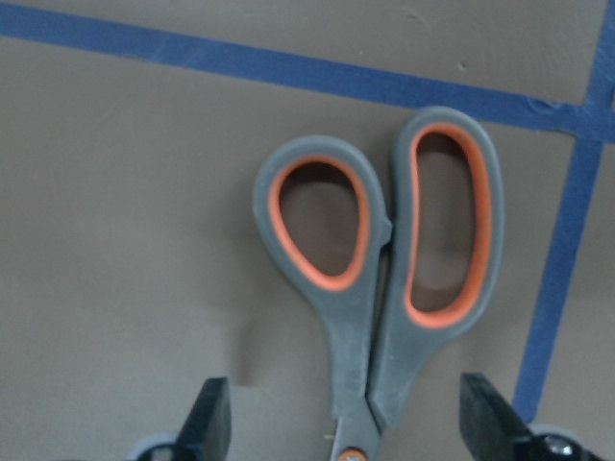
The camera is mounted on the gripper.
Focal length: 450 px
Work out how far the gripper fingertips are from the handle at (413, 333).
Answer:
3.5 cm
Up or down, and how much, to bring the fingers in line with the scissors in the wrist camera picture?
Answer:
1.3 cm up
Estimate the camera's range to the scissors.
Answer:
15.2 cm
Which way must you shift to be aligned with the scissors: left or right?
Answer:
Right
